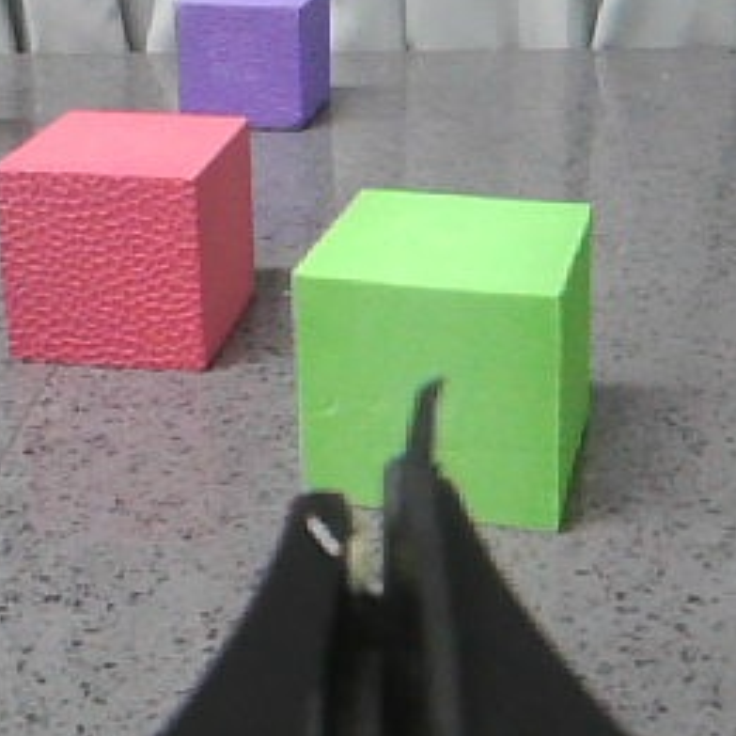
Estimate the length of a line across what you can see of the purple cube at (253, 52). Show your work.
True span ≈ 7.1 cm
Edge pixels: (179, 52), (328, 52)
Apparent span = 328 - 179 = 149 px
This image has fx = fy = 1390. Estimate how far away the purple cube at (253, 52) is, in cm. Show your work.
Distance = focal length · true span / apparent span = 1390 · 7.1 / 149 = 66.2 cm
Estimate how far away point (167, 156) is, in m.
0.399
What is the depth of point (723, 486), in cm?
33.4
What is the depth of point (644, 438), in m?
0.357
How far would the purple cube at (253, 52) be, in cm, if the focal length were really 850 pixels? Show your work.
Distance = focal length · true span / apparent span = 850 · 7.1 / 149 = 40.5 cm
